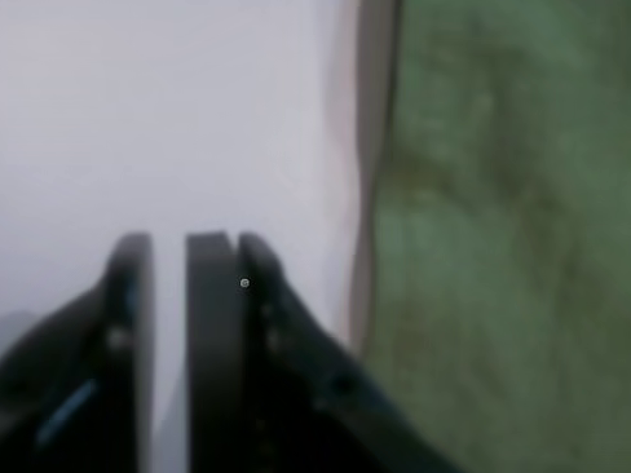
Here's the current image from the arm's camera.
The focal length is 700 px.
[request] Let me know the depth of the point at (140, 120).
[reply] 17.4 centimetres from the camera.
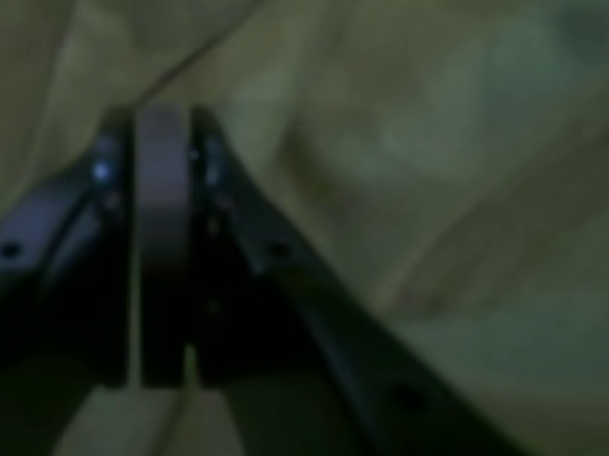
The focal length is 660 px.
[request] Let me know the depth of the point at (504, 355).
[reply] 17.0 centimetres from the camera.
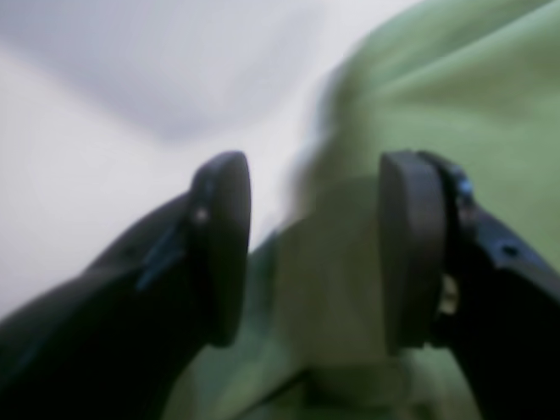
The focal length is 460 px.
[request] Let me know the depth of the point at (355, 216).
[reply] 13.9 centimetres from the camera.
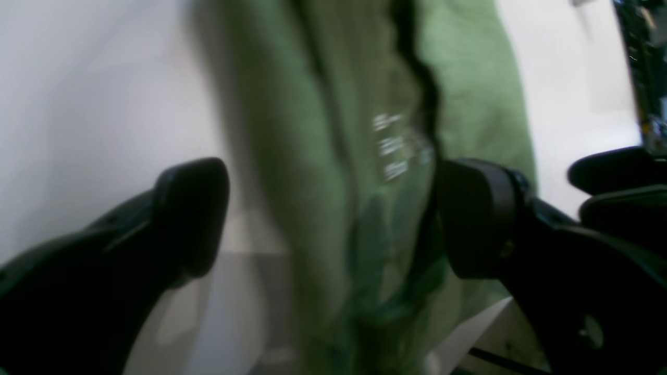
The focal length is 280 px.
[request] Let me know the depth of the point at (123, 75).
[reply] 9.3 centimetres from the camera.
